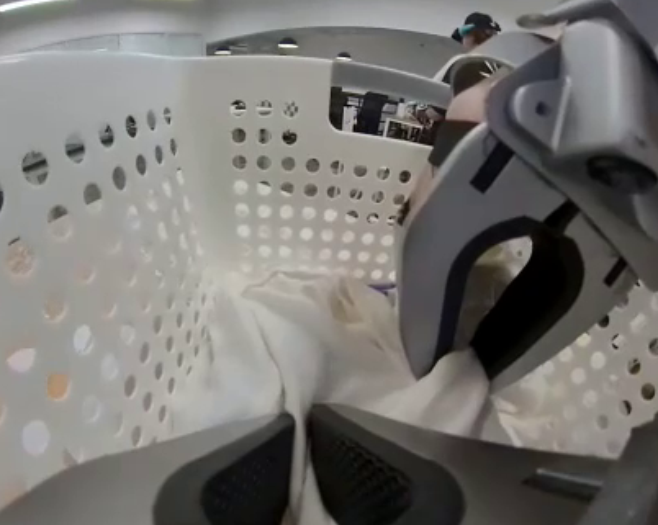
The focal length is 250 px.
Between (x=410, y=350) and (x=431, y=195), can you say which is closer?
(x=431, y=195)

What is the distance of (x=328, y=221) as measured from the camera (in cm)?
16.9

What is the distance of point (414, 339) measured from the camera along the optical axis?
0.10m

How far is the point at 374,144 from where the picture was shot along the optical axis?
0.14 metres

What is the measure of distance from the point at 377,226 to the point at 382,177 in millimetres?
34

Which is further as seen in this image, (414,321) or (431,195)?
(414,321)

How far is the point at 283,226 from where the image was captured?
167 millimetres

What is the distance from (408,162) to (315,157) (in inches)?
2.33

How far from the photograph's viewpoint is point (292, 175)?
15.0 centimetres

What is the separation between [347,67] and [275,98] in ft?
0.14

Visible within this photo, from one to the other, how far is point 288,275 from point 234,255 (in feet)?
0.14

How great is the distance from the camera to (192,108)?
0.384ft

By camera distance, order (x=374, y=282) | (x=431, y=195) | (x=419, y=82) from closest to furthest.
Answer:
1. (x=431, y=195)
2. (x=419, y=82)
3. (x=374, y=282)

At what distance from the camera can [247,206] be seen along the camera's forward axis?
0.16m

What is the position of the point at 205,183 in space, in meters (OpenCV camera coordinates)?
(-0.078, -0.052, 0.143)

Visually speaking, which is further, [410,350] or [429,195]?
[410,350]

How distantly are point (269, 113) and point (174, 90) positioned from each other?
5.3cm

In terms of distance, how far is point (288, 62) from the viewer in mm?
116

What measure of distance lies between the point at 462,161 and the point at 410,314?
0.193 ft

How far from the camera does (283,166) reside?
0.15 meters

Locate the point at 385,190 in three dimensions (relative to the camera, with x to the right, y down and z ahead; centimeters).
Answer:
(3.7, -4.8, 16.1)

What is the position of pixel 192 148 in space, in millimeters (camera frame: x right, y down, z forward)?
(-80, -71, 129)

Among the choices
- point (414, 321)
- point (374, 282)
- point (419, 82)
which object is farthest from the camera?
point (374, 282)
